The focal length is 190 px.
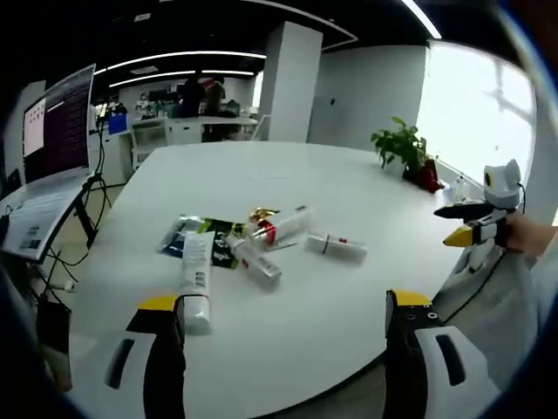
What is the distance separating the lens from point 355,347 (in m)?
0.18

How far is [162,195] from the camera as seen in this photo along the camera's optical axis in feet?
1.45

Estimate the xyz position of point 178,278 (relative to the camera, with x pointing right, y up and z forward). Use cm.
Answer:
(-16.5, -10.8, 24.4)

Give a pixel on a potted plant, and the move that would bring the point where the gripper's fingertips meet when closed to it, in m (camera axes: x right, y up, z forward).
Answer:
(404, 144), offset (0.679, 0.412, 0.697)

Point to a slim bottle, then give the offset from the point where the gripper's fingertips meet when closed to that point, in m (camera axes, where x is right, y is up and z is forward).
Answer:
(257, 261), offset (-0.035, -0.027, 0.144)

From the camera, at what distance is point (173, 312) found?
0.07m

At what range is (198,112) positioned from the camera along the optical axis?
301.7 centimetres

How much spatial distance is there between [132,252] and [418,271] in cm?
59.4

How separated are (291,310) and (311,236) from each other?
0.491ft

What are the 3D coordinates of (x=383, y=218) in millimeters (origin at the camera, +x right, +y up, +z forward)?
(297, -27, 489)

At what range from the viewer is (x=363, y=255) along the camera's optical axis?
1.068ft

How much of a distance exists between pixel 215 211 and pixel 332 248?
27.1cm

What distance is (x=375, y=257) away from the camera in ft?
1.13

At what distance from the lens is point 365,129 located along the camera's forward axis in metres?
2.60

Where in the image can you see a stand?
[85, 216]

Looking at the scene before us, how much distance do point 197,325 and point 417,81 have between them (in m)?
3.09

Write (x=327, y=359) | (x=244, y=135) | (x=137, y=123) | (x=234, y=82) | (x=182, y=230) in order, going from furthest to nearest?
(x=234, y=82), (x=244, y=135), (x=137, y=123), (x=182, y=230), (x=327, y=359)

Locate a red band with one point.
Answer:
(268,233)

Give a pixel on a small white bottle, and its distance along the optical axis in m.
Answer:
[335,246], 0.331 m

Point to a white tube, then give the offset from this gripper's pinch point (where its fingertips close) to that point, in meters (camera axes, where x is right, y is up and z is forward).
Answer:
(197, 274), offset (-0.117, -0.041, 0.104)

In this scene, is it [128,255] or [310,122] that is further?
[310,122]

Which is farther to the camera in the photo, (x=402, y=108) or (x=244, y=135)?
(x=244, y=135)

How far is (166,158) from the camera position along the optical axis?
72.0cm
